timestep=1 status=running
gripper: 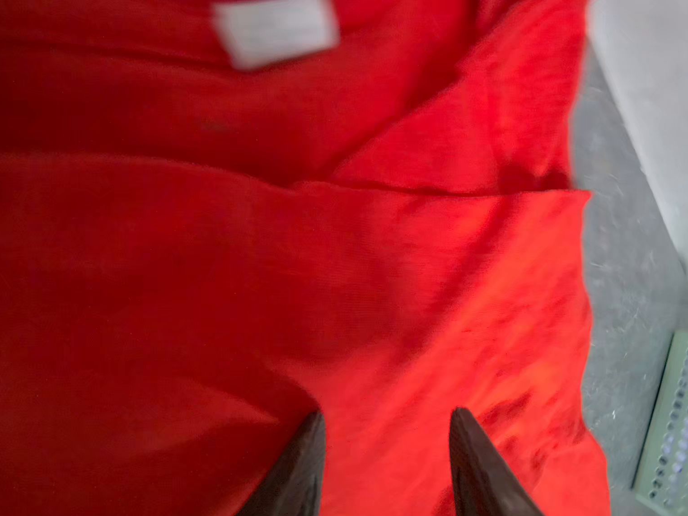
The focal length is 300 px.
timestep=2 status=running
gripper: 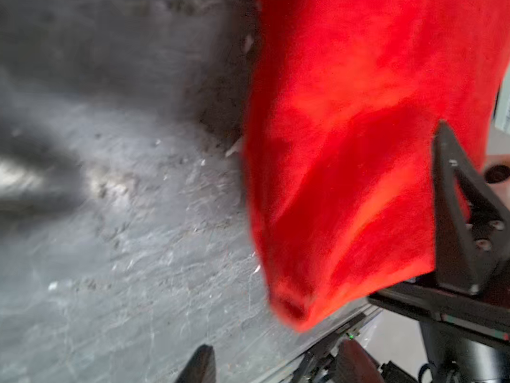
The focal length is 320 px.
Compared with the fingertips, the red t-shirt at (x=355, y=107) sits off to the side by 3.0 centimeters to the right.
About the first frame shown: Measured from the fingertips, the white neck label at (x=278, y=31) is 10.8 centimeters away.
